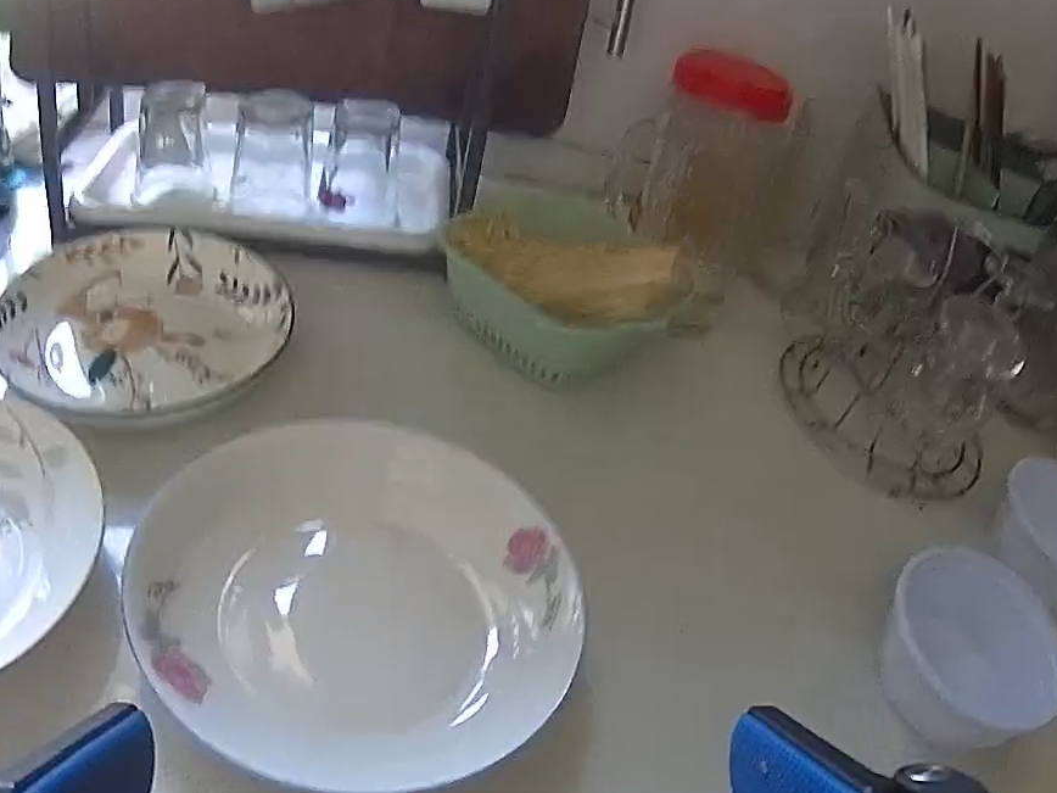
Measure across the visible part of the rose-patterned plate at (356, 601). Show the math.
True size ≈ 20.4 cm
Edges: (122, 591), (586, 625)
Size in the image = √((586 - 122)² + (625 - 591)²) = 465 px
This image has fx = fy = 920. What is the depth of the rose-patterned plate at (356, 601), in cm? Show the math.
Distance from the camera = focal length · true size / size in the image = 920 · 20.4 / 465 = 40.4 cm
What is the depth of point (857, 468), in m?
0.56
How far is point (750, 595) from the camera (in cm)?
47.5
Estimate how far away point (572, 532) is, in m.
0.48
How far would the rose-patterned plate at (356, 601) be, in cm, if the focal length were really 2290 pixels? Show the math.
Distance from the camera = focal length · true size / size in the image = 2290 · 20.4 / 465 = 100.5 cm
